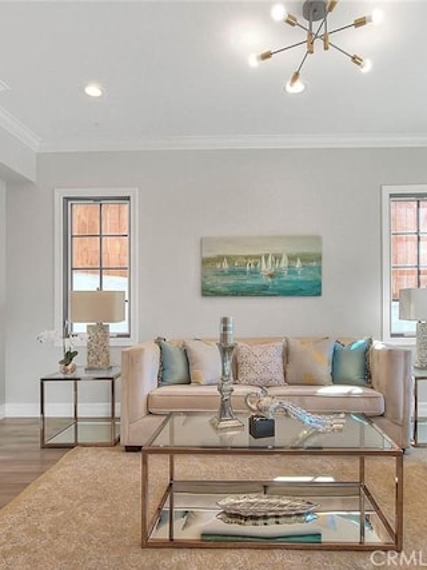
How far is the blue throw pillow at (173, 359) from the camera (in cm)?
376.6
